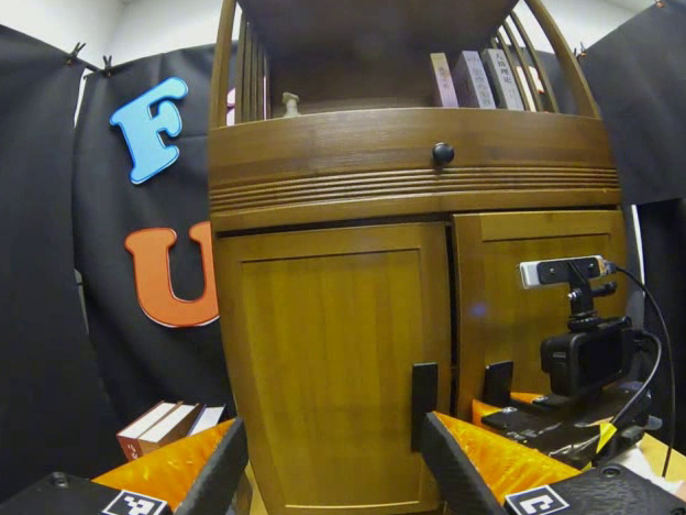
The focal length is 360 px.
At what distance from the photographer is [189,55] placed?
0.807 m

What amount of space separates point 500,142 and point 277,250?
301 millimetres

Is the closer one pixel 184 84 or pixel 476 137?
pixel 476 137

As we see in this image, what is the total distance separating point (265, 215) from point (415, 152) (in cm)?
18.5

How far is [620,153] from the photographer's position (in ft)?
2.820

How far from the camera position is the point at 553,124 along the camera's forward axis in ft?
1.220

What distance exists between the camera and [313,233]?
0.378 meters

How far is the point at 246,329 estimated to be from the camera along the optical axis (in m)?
0.388

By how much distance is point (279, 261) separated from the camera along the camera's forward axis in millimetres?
383

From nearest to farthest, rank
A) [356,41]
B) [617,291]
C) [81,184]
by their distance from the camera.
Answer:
[617,291]
[356,41]
[81,184]

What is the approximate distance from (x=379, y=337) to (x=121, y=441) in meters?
0.425

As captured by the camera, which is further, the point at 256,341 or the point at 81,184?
the point at 81,184

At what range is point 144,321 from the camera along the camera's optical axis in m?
0.811

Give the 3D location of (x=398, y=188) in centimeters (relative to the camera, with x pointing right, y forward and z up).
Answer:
(6.1, 37.6, 8.6)

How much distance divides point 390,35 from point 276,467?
94.2 cm

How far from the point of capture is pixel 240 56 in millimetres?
487

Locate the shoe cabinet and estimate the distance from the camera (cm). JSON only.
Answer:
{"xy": [411, 197], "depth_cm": 37.5}

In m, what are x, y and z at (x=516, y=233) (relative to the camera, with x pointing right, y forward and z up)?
(0.203, 0.377, 0.033)
